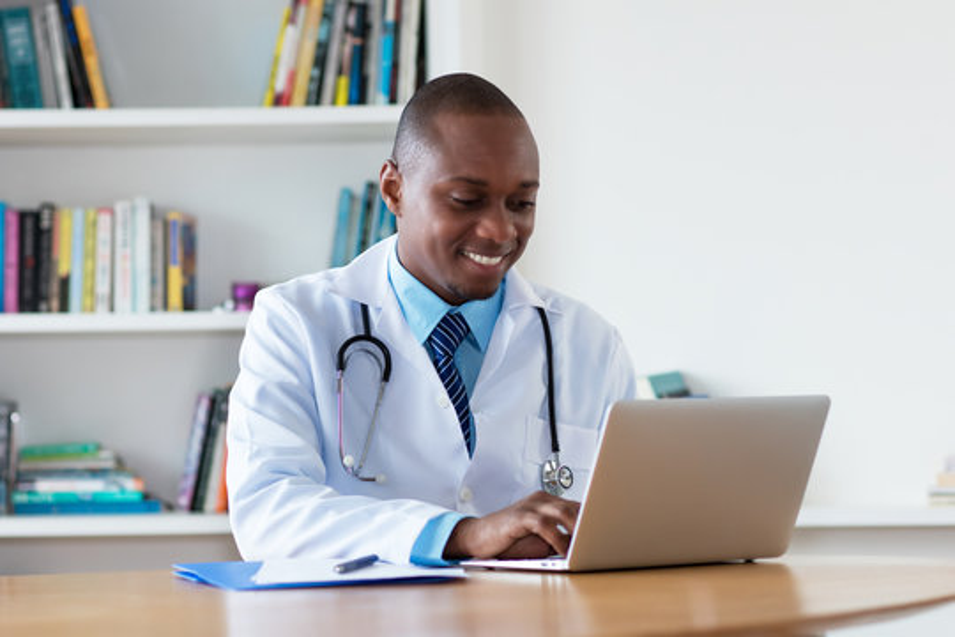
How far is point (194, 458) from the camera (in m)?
2.910
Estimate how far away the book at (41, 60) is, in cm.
293.4
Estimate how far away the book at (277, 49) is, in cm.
291.4
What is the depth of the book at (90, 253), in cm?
288.9
